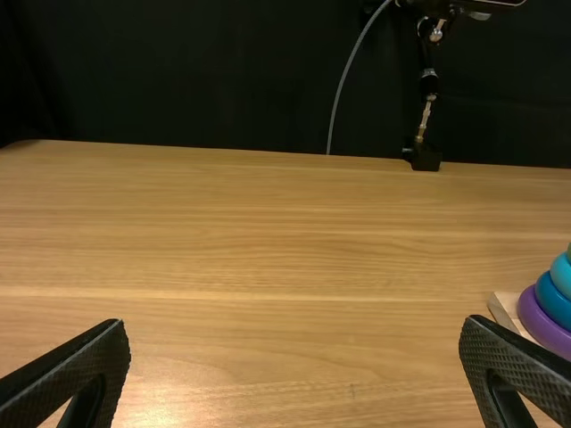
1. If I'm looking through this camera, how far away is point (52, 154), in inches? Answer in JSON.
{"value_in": 20.8}
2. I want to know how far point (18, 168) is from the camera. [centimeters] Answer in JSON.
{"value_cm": 48.2}
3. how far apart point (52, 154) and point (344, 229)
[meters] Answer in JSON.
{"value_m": 0.456}
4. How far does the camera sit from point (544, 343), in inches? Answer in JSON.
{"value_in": 10.0}
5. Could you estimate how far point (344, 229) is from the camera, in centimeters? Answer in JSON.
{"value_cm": 41.3}
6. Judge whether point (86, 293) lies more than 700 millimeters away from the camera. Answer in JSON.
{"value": false}
